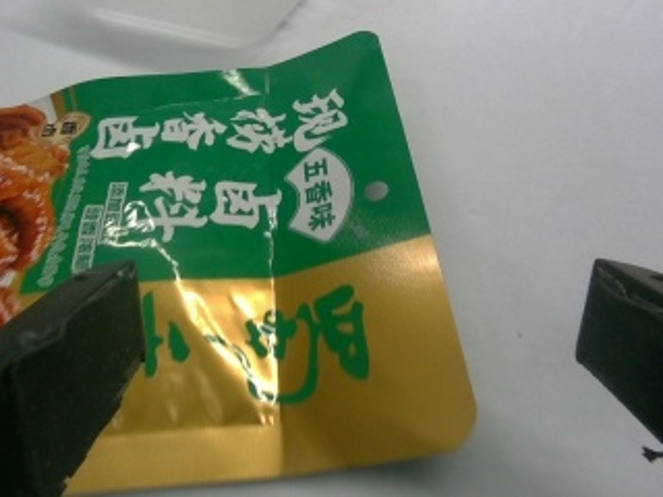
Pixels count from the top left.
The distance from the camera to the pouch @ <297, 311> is 14.2 centimeters.
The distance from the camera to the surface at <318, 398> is 12.7 centimeters.
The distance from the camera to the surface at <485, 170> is 18.8 centimeters.
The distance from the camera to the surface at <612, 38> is 23.6 centimeters.
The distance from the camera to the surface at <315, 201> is 16.0 centimeters.
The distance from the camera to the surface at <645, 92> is 21.2 centimeters.
